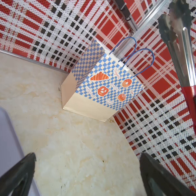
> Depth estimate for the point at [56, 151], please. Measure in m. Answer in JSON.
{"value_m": 0.34}
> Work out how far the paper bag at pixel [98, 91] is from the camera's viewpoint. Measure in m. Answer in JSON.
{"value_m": 0.46}
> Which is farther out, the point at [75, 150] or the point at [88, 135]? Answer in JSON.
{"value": "point at [88, 135]"}
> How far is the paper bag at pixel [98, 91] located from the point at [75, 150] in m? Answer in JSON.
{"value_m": 0.23}
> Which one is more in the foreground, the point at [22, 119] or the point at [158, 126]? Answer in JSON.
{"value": "point at [22, 119]"}
